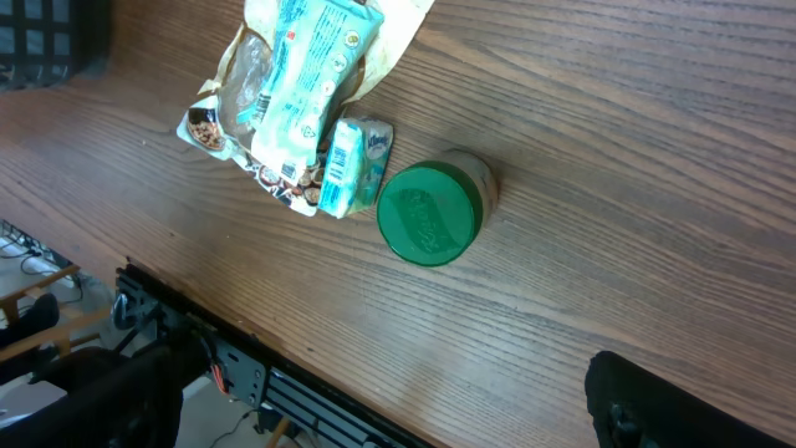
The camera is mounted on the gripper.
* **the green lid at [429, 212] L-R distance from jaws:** 21 mm right
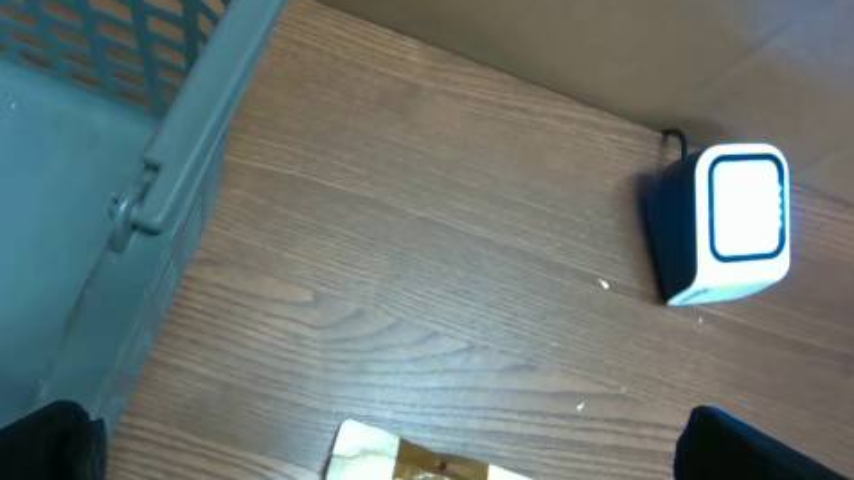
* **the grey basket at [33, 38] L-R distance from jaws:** 243 mm left
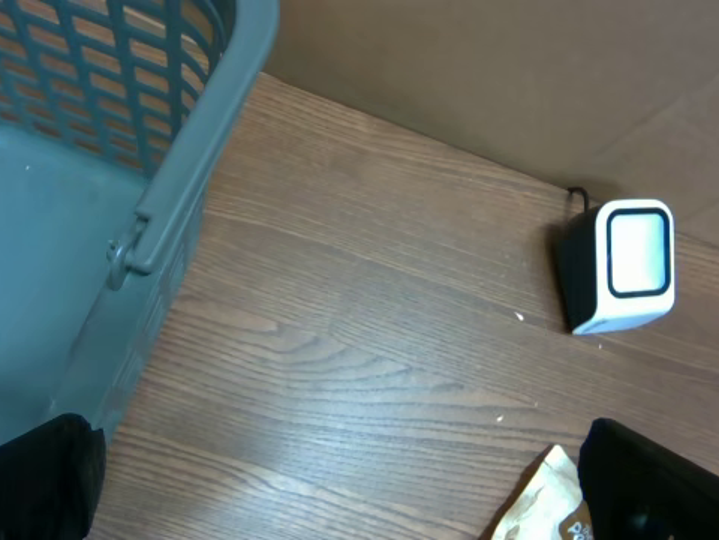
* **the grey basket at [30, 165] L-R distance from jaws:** 269 mm left
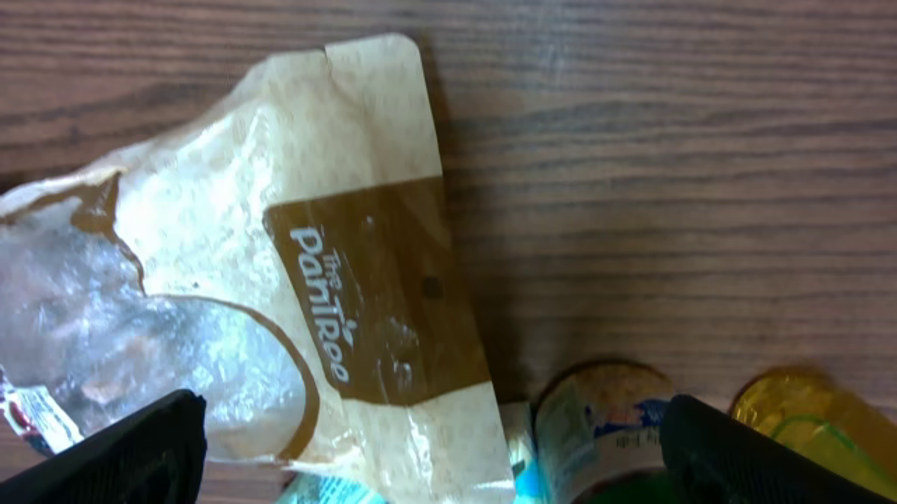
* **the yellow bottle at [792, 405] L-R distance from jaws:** 141 mm right
